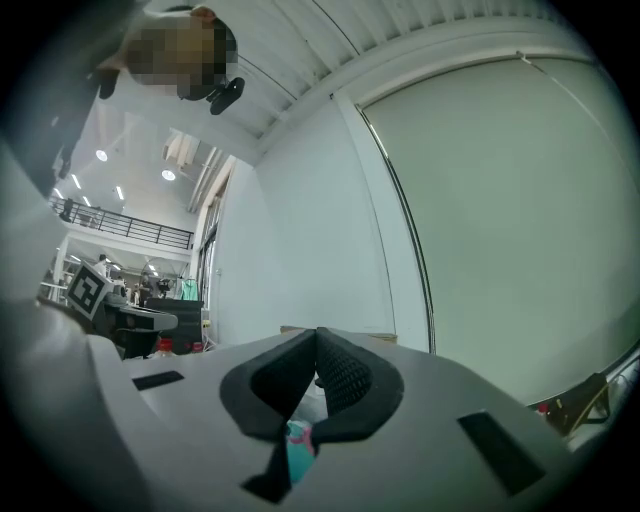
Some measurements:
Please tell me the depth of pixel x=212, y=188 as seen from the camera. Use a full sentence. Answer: The camera is separated from pixel x=212, y=188 by 4386 mm.
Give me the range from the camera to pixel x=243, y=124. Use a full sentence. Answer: The z-distance from the camera to pixel x=243, y=124 is 1290 mm.
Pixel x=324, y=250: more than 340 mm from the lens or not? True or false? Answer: true
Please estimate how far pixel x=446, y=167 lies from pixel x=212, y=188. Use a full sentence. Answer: The real-world distance between pixel x=446, y=167 and pixel x=212, y=188 is approximately 6027 mm.
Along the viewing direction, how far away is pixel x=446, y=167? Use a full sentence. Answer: Pixel x=446, y=167 sits 549 mm from the camera.
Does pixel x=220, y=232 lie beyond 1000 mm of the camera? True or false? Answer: true
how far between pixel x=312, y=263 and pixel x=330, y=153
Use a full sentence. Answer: From pixel x=312, y=263 to pixel x=330, y=153 it is 691 mm.
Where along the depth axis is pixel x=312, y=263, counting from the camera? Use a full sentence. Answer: The z-distance from the camera to pixel x=312, y=263 is 788 mm.
